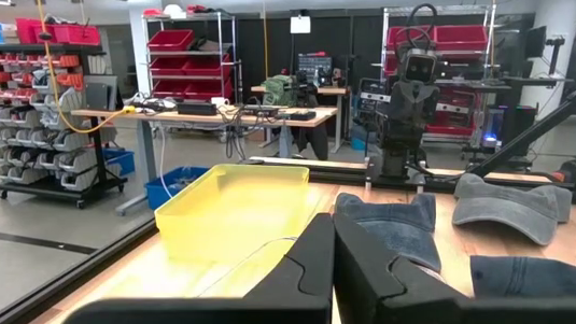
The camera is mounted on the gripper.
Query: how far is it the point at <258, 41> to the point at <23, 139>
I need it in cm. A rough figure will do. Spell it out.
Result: Two hundred sixty-eight centimetres
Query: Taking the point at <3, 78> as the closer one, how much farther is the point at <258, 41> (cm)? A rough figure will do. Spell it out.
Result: One hundred fifty-three centimetres
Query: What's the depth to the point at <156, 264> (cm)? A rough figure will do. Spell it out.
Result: Forty-six centimetres
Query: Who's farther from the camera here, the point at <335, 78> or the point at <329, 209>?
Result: The point at <335, 78>
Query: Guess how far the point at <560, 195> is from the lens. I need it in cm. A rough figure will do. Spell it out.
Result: Fifty-six centimetres
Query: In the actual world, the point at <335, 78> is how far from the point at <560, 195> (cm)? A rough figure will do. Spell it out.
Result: Three hundred forty-one centimetres
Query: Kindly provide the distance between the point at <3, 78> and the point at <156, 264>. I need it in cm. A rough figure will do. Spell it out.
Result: Three hundred twenty-six centimetres
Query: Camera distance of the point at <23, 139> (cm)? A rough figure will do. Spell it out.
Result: Two hundred seventy-seven centimetres
